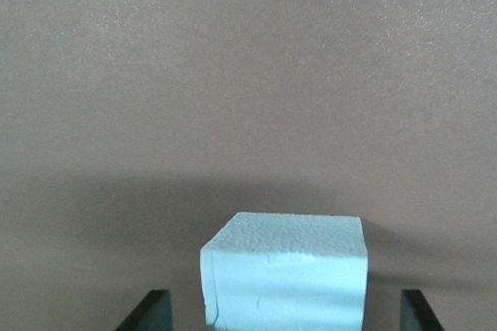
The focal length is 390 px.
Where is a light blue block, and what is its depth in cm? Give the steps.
Pixel: (284, 275)
Edges: (206, 309), (362, 312)
Size in pixels = sqrt((362 - 206)**2 + (312 - 309)**2) = 156 px
Physical size ~ 5.1 cm
Depth = focal length * physical size / size in pixels = 390 * 5.1 / 156 = 12.7 cm
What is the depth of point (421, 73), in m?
0.181
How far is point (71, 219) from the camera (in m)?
0.196
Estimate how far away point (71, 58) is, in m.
0.188
